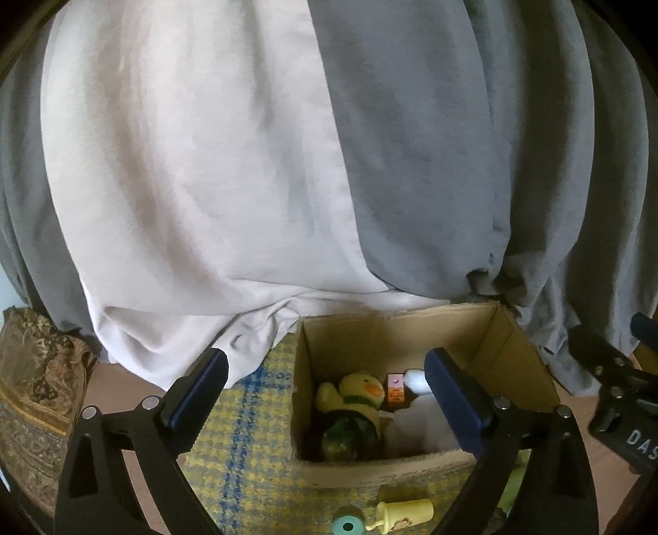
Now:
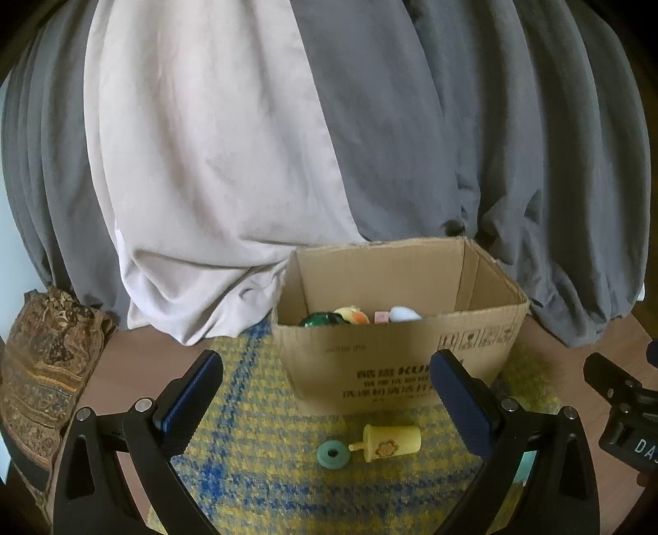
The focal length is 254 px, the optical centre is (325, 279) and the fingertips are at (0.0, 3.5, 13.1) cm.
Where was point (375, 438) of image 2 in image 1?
[390, 516]
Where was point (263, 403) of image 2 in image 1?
[269, 473]
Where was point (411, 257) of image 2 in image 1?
[435, 325]
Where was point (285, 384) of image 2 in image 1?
[290, 452]
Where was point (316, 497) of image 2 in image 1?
out of view
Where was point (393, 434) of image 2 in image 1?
[407, 511]
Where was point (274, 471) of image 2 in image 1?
out of view
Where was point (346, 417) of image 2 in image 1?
[359, 489]
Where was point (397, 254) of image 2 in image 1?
[422, 323]
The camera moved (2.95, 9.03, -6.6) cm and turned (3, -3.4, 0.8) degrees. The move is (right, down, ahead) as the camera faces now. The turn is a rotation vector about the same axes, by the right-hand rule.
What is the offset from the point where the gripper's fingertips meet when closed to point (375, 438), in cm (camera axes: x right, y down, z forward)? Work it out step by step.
Same point in image 1: (390, 516)
Lens distortion: too large to triangulate
Estimated depth ~ 20.8 cm
Right of the camera ~ 4.9 cm
Down from the camera ~ 15.5 cm
Offset = (right, down, depth) - fingertips = (4.9, 15.5, 20.8) - (0.0, 3.5, 13.1) = (4.9, 12.0, 7.7) cm
If I closed now, would that point be between the fingertips? no
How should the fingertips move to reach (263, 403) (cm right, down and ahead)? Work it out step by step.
Same point in image 1: (269, 473)
Lens distortion: too large to triangulate
Estimated depth ~ 29.7 cm
Right of the camera ~ -8.1 cm
Down from the camera ~ 16.4 cm
Offset = (right, down, depth) - fingertips = (-8.1, 16.4, 29.7) - (0.0, 3.5, 13.1) = (-8.1, 12.9, 16.6) cm
If I closed now, would that point be between the fingertips? no
